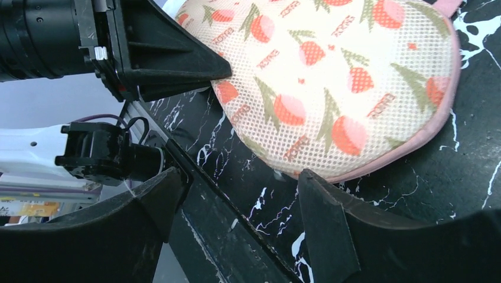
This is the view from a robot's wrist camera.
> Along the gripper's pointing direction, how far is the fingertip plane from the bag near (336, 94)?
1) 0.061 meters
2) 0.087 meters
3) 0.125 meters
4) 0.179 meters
1
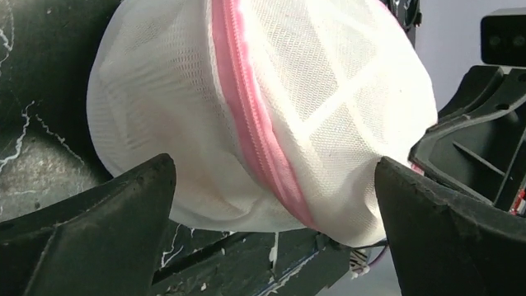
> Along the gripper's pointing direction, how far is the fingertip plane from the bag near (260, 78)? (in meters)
0.006 meters
